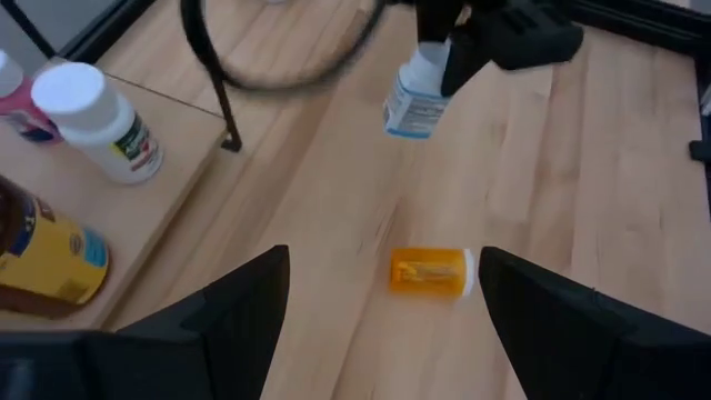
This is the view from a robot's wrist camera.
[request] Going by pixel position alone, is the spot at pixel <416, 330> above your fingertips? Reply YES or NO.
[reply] NO.
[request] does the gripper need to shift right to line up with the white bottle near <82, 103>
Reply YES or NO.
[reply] NO.
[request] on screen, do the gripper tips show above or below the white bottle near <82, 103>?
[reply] Below.
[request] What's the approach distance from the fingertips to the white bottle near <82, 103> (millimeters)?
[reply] 143 millimeters.
